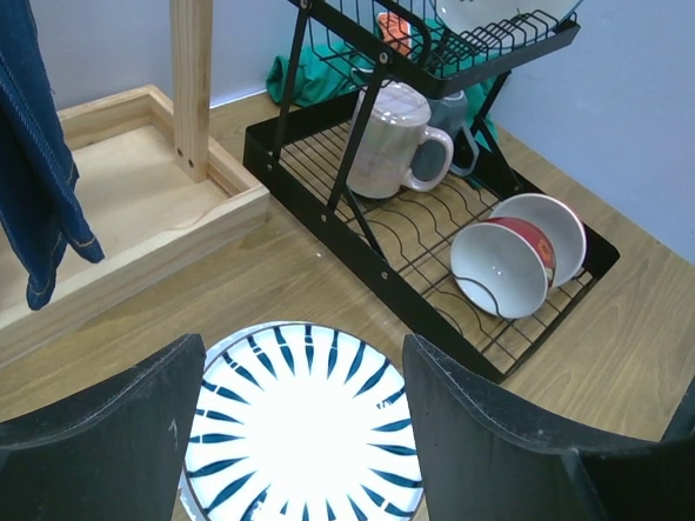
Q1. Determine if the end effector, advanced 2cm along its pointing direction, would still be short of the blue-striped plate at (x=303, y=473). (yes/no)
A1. Yes.

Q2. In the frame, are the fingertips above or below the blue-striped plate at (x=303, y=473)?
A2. Above.

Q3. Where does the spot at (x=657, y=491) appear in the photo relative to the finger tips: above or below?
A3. Below.

